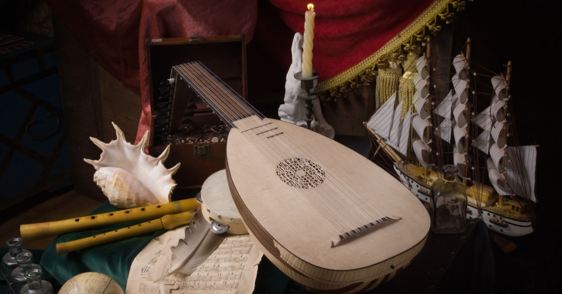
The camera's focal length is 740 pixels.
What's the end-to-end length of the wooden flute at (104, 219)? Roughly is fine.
around 0.5 m
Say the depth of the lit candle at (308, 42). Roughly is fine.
The lit candle at (308, 42) sits about 1.8 m away.
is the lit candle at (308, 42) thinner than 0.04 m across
Yes.
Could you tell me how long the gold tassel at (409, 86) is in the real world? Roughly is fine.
Maybe 0.3 m.
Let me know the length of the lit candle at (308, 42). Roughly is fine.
0.2 m end to end.
